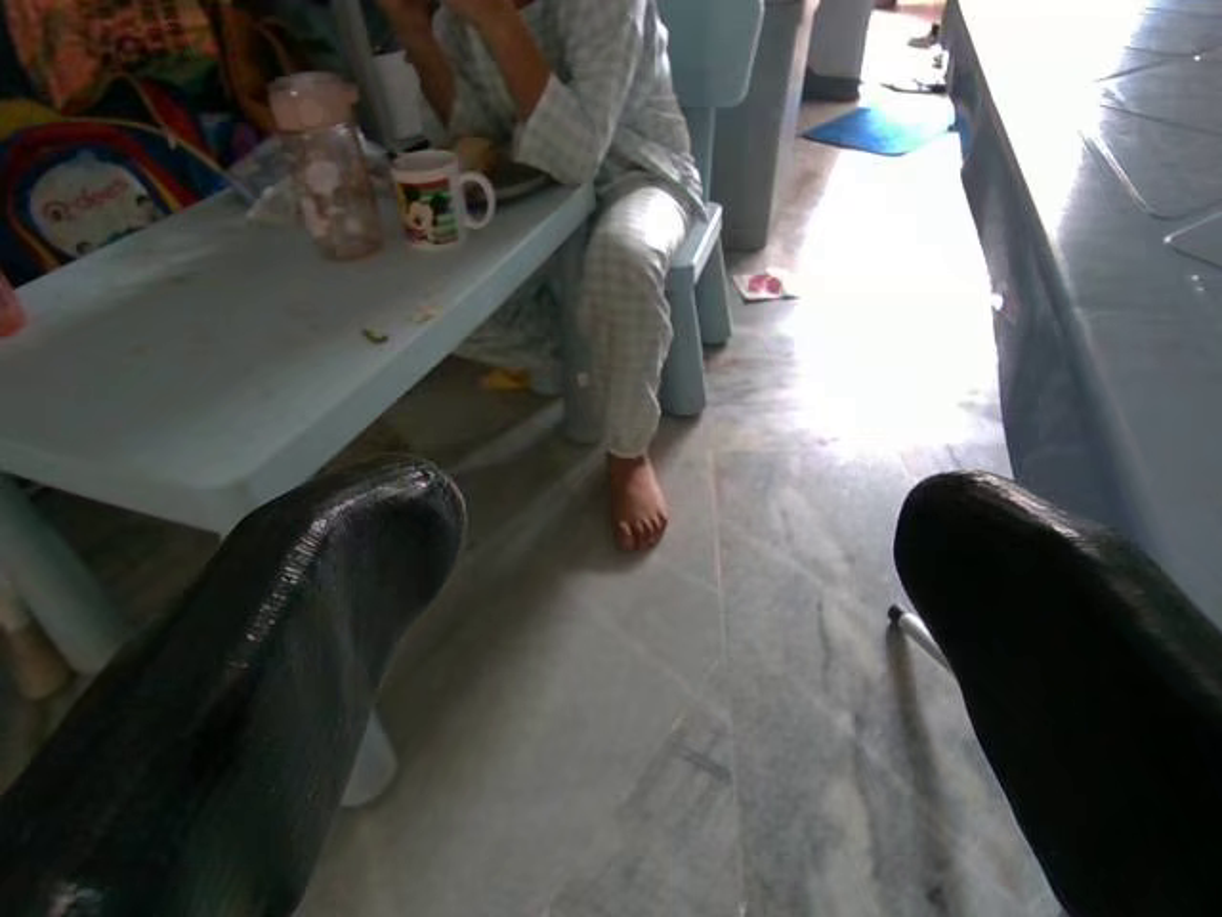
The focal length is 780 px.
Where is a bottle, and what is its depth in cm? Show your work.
Location: (312, 104)
Edges: (293, 174), (363, 155)
Span in pixels = √((363 − 293)² + (174 − 155)²) = 73 px
True span ≈ 7.9 cm
Distance from the camera = focal length × true span ÷ span in pixels = 780 × 7.9 ÷ 73 = 84.4 cm
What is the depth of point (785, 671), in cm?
101.8
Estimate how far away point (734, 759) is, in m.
0.93
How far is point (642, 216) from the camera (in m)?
1.09
